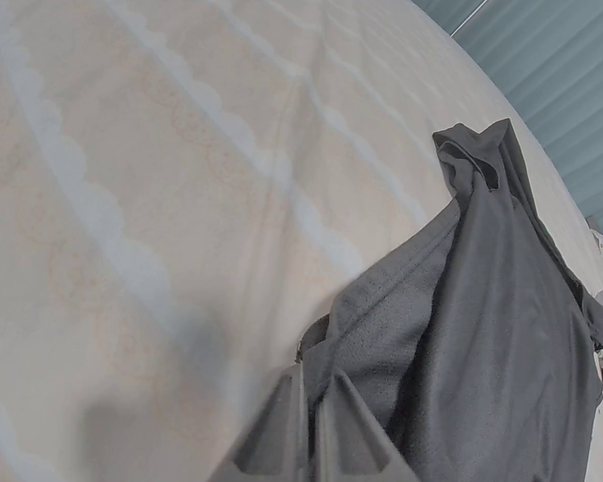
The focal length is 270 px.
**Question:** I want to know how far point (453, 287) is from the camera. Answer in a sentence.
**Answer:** From the lens, point (453, 287) is about 14.1 centimeters away.

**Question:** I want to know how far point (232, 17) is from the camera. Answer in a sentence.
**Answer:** From the lens, point (232, 17) is about 16.6 centimeters away.

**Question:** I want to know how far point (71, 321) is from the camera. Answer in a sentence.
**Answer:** From the lens, point (71, 321) is about 6.8 centimeters away.

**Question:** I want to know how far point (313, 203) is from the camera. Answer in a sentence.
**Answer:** From the lens, point (313, 203) is about 12.9 centimeters away.

